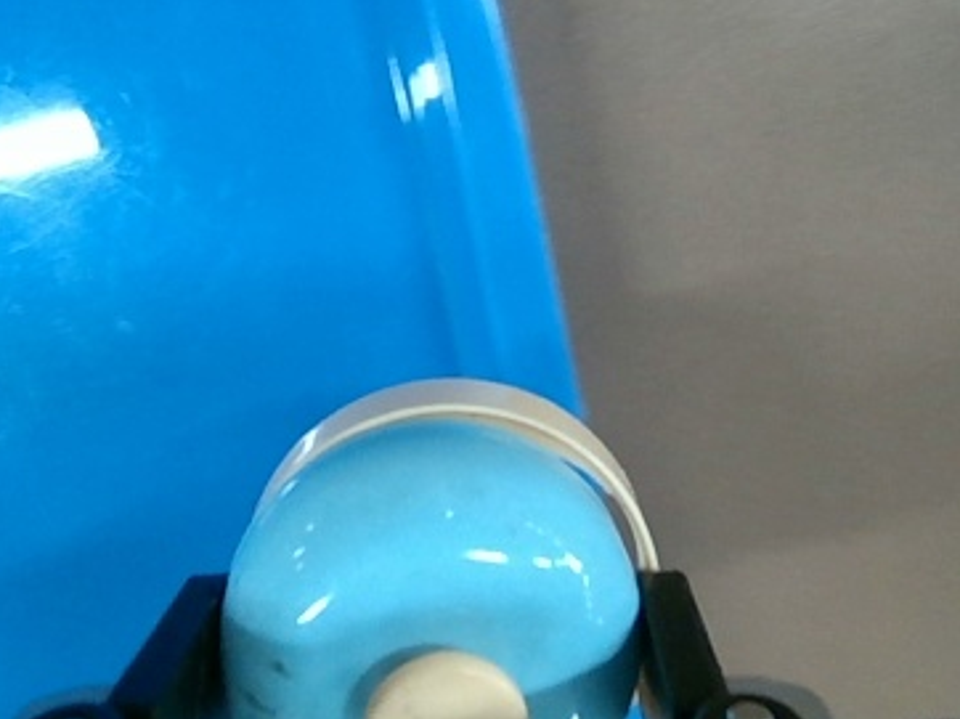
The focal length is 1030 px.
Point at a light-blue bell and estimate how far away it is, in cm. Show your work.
Pixel: (433, 653)
Edge pixels: (230, 585), (634, 647)
Apparent span = √((634 − 230)² + (647 − 585)²) = 409 px
Real span ≈ 5.3 cm
Depth = focal length × real span ÷ apparent span = 1030 × 5.3 ÷ 409 = 13.3 cm
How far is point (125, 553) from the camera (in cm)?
24.0
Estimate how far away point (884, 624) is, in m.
0.241
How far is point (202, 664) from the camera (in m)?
0.136
